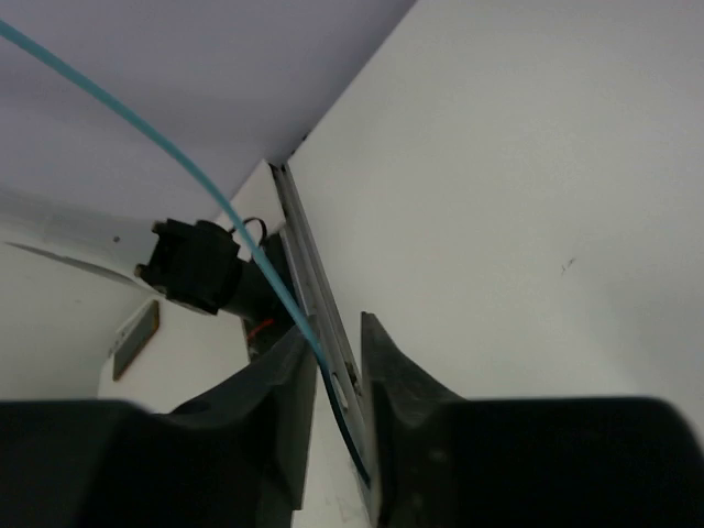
Prompt: Using depth, how far is the spot at pixel (x=556, y=248) from the spot at pixel (x=531, y=292)?
Response: Looks like 1.3 inches.

Prompt: As seen in the photo, which lies farther from the camera: the spot at pixel (x=556, y=248) or the spot at pixel (x=549, y=103)?
Response: The spot at pixel (x=549, y=103) is the farther one.

Prompt: Camera-to-spot at pixel (x=531, y=292) range?
Response: It's 11.3 inches away.

